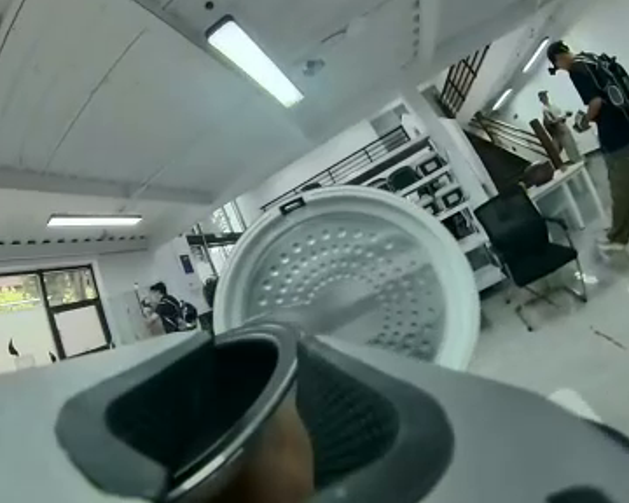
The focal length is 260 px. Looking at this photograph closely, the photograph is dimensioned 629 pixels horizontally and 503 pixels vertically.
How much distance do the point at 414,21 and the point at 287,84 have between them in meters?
1.784

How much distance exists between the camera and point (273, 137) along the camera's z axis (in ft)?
10.638

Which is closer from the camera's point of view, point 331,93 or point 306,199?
point 306,199

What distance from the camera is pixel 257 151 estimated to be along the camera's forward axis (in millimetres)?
3415

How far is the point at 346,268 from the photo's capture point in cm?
27.9

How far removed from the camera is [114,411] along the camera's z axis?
0.053 metres

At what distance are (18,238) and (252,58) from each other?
382.4 cm

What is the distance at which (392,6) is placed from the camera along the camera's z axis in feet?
6.131

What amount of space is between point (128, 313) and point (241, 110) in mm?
3564

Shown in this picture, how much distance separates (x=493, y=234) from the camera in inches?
81.44

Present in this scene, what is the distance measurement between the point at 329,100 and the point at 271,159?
1211mm

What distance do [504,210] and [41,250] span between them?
18.325ft

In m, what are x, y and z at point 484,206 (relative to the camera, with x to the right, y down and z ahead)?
(1.499, -0.341, 2.181)

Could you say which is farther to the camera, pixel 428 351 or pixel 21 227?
pixel 21 227

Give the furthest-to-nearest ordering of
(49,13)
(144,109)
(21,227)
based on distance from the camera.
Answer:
(21,227) → (144,109) → (49,13)

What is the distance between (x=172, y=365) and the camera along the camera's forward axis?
75 millimetres

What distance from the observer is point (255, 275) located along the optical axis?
0.277 metres

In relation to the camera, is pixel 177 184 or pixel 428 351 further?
pixel 177 184

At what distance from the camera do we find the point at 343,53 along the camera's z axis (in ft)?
7.432

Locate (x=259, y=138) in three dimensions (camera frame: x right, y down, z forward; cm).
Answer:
(-67.5, -144.0, 311.7)

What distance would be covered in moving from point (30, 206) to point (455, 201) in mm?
4716

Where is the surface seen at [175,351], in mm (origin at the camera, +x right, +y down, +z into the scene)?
(-45, 36, 81)

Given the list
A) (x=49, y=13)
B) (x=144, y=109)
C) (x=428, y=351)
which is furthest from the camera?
(x=144, y=109)
